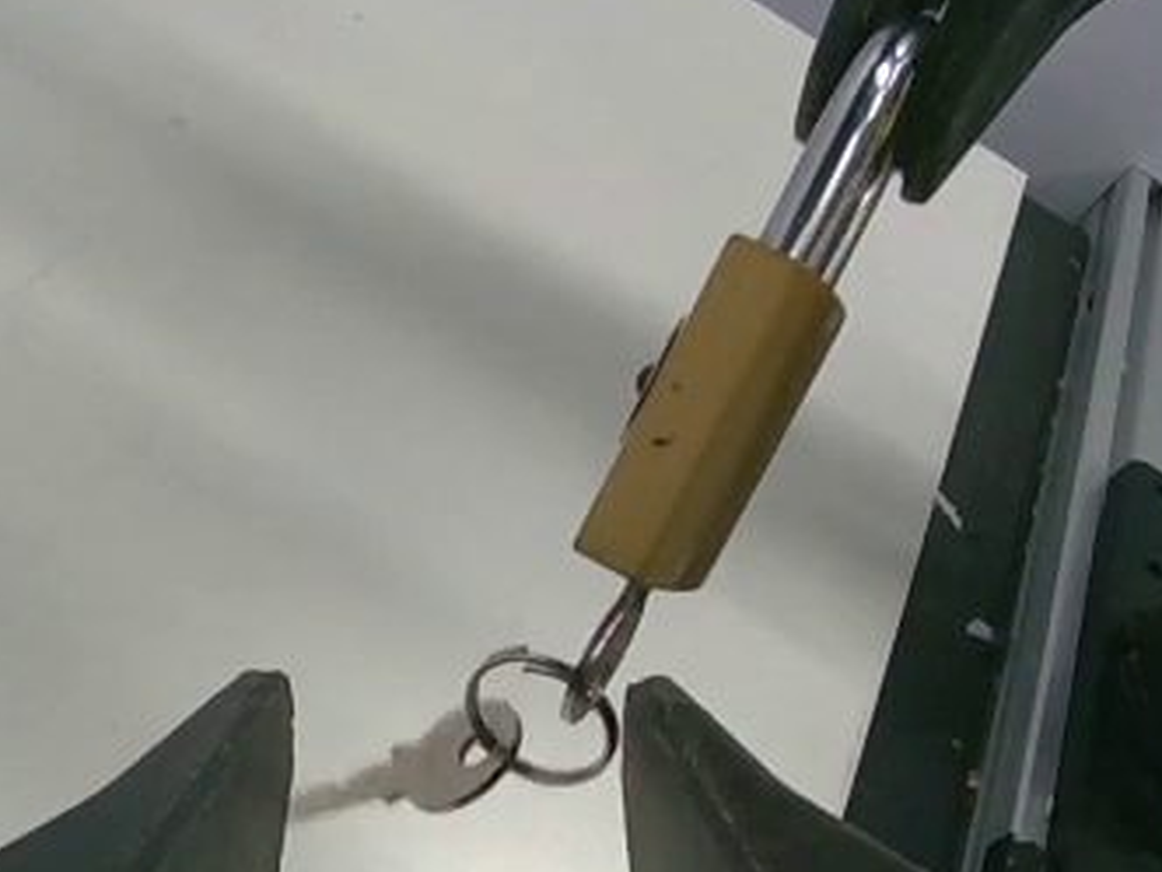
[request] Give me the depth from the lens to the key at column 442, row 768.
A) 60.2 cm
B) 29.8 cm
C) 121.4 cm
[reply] B
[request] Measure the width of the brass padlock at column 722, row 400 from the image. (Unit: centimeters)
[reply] 1.3 cm
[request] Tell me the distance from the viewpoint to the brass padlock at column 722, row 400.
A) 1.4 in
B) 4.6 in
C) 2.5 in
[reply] B
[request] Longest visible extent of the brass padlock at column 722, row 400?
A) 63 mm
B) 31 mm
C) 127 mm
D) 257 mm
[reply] B
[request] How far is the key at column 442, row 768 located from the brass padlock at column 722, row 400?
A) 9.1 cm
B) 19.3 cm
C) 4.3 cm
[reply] B
